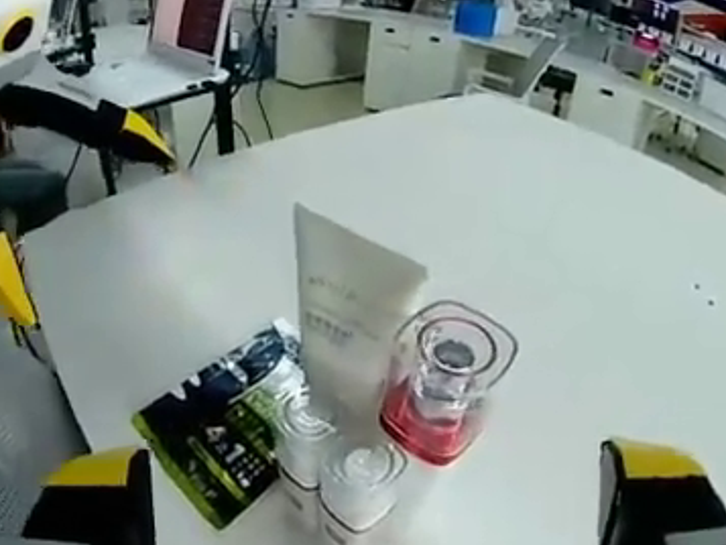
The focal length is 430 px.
How much distance lies between the sachet at pixel x=220, y=419 and the surface at x=173, y=232, point to point?
(A) 17.0 centimeters (B) 26.5 centimeters (C) 10.9 centimeters
=> B
How far away does the sachet at pixel x=220, y=419 sit from the point where this was shot?
(A) 28.1 centimeters (B) 16.6 centimeters
=> A
Please compute the straight-line distance between the table at pixel x=708, y=322 and the white tube at pixel x=346, y=306.
(A) 28.6 centimeters (B) 48.3 centimeters
=> B
Guess how far the table at pixel x=708, y=322 is from the lens.
(A) 39.2 centimeters (B) 57.5 centimeters
=> A
Which is the far one, the surface at x=674, y=269 or the surface at x=332, y=37?
(A) the surface at x=674, y=269 (B) the surface at x=332, y=37
=> B
Looking at this photo, is the white tube at pixel x=346, y=306 or the surface at x=273, y=131 farther from where the picture was taken?
(A) the surface at x=273, y=131 (B) the white tube at pixel x=346, y=306
=> A
please estimate depth for the surface at x=326, y=310
(A) 17.1 centimeters (B) 72.9 centimeters (C) 35.3 centimeters
=> A
